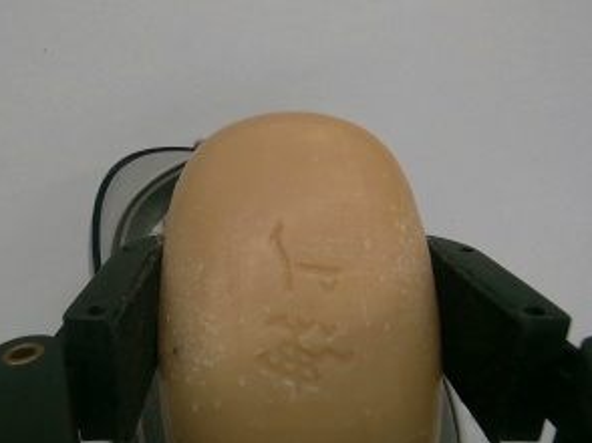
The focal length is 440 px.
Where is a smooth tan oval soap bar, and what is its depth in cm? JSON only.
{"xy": [301, 365], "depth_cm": 7.2}
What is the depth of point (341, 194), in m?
0.082
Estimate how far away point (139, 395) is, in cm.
7.8
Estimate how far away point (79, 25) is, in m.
0.232
